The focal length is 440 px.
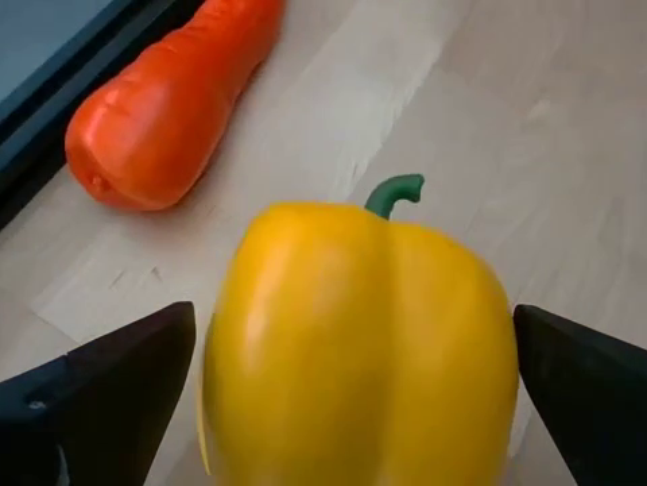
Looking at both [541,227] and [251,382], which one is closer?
[251,382]

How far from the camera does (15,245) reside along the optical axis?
0.15 m

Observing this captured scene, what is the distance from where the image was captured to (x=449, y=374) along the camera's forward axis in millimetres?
87

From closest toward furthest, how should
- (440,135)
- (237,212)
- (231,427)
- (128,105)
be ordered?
(231,427) < (128,105) < (237,212) < (440,135)

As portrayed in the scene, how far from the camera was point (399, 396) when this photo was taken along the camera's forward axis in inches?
3.38

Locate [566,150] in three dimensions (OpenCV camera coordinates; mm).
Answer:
(103, -39, 185)

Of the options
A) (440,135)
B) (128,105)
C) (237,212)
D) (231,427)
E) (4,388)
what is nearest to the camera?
(4,388)

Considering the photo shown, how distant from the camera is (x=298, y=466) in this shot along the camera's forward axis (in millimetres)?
80

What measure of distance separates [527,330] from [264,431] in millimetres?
63

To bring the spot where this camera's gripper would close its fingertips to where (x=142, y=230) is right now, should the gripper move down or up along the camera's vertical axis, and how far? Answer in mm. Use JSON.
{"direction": "up", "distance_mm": 25}

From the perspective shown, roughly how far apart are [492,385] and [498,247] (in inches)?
3.43

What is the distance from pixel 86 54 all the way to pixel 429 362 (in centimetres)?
16.4

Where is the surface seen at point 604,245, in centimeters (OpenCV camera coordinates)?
(11.0, 0.1, 17.1)

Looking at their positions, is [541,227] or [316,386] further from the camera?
[541,227]

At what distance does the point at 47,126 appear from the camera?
151mm

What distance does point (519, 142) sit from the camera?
0.18 m

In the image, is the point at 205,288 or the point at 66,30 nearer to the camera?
the point at 205,288

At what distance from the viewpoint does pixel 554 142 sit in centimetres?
18.6

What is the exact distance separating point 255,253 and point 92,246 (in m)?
0.09

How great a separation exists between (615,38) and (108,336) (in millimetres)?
252

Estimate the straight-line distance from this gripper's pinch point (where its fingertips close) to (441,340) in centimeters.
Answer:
2.6

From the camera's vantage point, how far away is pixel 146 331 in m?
0.09

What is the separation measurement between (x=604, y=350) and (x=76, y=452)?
8.8 centimetres

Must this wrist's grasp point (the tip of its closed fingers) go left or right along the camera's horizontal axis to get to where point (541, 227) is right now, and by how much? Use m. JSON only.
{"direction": "right", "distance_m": 0.076}

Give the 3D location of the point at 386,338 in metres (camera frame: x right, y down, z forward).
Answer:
(0.013, 0.019, 0.088)

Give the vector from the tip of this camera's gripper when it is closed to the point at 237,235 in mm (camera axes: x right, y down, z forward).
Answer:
(-40, -23, 49)

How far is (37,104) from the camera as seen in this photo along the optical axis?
15.4cm
